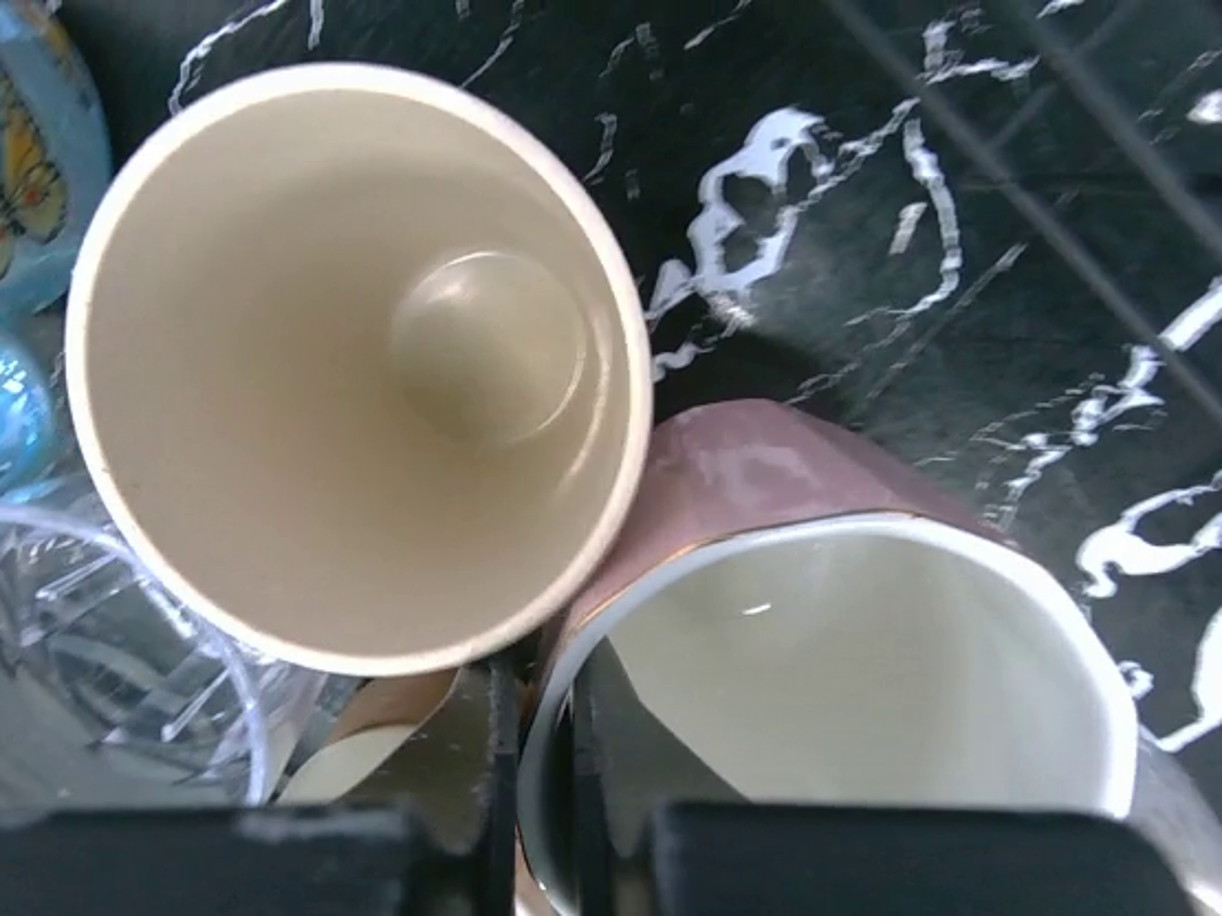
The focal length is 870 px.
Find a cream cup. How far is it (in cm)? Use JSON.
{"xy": [353, 364], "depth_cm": 18.8}
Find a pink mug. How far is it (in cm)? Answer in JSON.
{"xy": [837, 628], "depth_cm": 18.2}
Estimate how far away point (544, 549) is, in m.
0.140
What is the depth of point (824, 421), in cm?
21.2
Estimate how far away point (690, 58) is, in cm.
18.9
